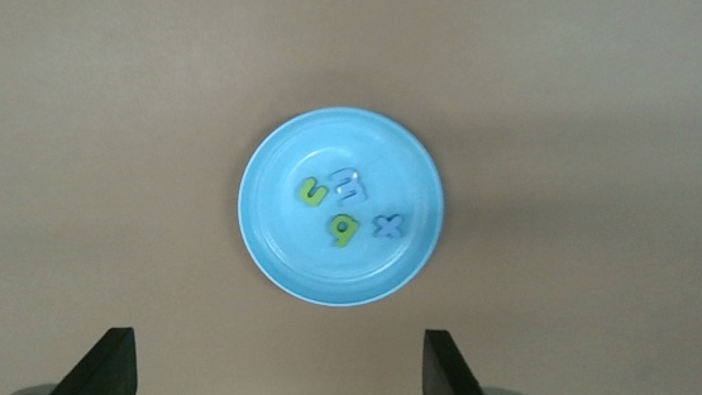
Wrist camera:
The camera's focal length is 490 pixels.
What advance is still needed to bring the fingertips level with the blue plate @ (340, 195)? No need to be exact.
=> 34 cm in the pointing direction.
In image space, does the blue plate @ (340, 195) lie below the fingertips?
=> No.
